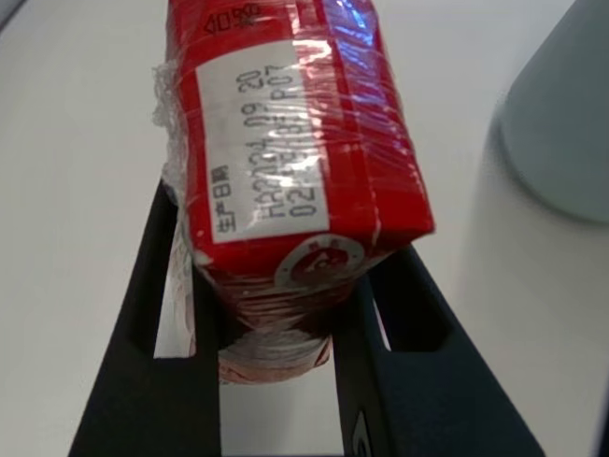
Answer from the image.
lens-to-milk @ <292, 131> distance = 9.6 cm
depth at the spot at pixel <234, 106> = 9.8 cm
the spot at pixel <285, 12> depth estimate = 10.4 cm
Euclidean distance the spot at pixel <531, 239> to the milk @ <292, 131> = 15.6 cm
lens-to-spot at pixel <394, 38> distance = 25.7 cm
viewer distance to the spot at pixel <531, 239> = 22.7 cm
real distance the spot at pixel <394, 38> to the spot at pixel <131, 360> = 20.0 cm
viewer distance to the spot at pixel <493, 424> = 9.6 cm
